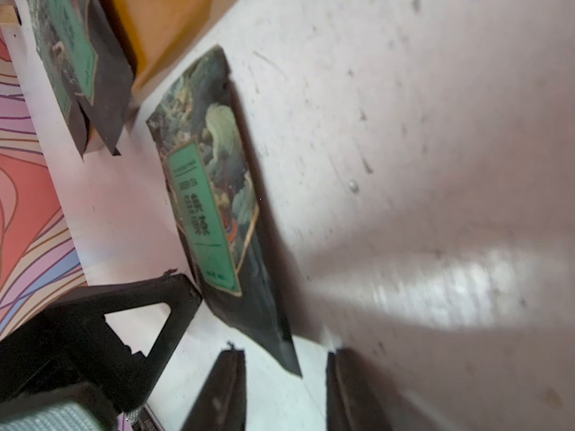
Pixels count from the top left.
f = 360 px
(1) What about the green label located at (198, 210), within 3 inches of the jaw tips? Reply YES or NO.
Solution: YES
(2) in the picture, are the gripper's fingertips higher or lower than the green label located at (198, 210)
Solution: lower
